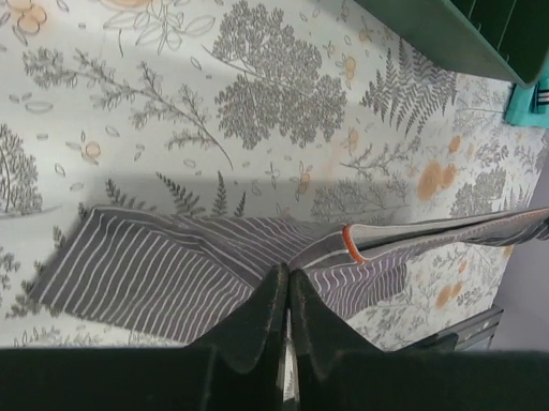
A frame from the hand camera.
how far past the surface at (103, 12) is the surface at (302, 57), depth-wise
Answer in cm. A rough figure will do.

9 centimeters

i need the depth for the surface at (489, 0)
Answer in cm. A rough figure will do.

34 centimeters

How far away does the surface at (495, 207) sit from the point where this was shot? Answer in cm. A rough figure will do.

62 centimeters

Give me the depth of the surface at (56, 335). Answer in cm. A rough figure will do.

24 centimeters

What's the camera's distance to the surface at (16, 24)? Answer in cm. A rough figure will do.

19 centimeters

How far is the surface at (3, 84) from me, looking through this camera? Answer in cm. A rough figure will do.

20 centimeters

